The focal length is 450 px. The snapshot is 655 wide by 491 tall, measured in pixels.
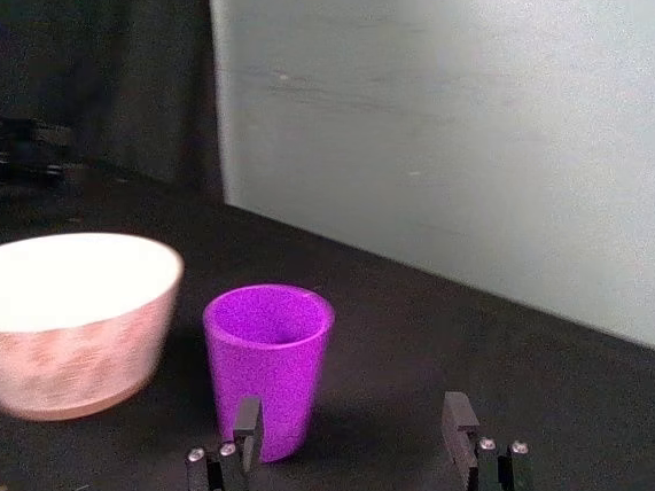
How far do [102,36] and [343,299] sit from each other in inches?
30.08

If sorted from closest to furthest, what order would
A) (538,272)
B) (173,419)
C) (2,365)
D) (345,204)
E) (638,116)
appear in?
(2,365)
(173,419)
(638,116)
(538,272)
(345,204)

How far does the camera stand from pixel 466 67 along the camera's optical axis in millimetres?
708

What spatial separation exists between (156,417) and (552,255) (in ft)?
2.08

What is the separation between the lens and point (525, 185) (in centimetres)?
70.3

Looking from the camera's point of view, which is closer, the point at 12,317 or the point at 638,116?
the point at 12,317

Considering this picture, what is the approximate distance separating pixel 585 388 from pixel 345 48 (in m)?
0.69

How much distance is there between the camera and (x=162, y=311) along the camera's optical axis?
26.5cm

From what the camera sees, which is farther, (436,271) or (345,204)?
(345,204)

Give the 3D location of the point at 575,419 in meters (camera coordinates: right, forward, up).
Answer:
(0.171, 0.312, -0.120)

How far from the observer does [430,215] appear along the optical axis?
810 mm

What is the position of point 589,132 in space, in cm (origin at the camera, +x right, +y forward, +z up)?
(36.9, 63.7, 16.0)

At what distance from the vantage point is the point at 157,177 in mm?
1006

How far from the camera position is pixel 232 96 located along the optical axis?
1.01 m

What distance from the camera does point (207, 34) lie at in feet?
2.97

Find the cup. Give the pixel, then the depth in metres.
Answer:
[267, 363], 0.211 metres

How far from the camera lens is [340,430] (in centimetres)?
28.4

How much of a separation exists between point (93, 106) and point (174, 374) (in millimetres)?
774
